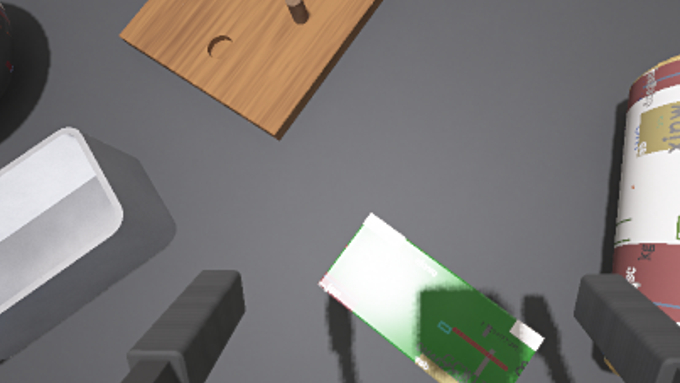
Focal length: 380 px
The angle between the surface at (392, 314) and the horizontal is 0°.
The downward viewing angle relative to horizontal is 72°.
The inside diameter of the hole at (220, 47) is 0.6 inches.
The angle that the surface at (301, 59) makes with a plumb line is 90°.
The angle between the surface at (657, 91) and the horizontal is 65°.
